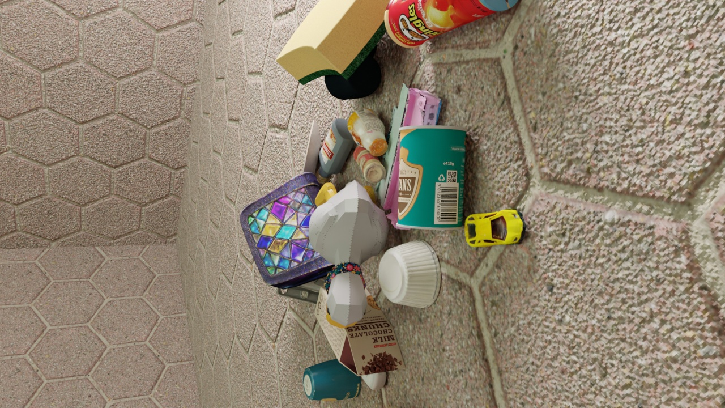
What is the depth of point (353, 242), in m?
0.838
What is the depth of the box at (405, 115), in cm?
90.8
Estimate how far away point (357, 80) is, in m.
0.974
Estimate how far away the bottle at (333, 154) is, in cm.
115.0
